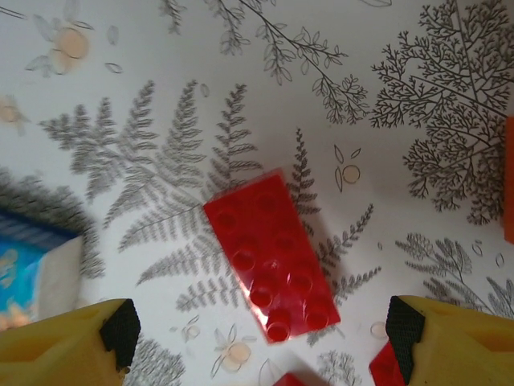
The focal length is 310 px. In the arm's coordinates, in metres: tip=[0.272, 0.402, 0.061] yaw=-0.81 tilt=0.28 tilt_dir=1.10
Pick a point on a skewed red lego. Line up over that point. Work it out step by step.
Skewed red lego: at (271, 256)
Going straight down, the gripper lands at: (268, 275)
Error right in the image ~ 0.001 m
Error up in the image ~ 0.009 m
Image right, in the arm's axes = (cos(yaw), sin(yaw)) = (cos(-0.81), sin(-0.81)) = (0.689, -0.724)
Image up, in the arm's axes = (-sin(yaw), cos(yaw)) = (0.724, 0.689)
Move = error right * image right + error up * image up = 0.001 * (0.689, -0.724) + 0.009 * (0.724, 0.689) = (0.007, 0.005) m
New position = tip + move = (0.272, 0.402) + (0.007, 0.005) = (0.279, 0.407) m
Length of the move = sqrt(0.007**2 + 0.005**2) = 0.009 m
Already lined up (within 0.02 m)? 0.009 < 0.02, so yes
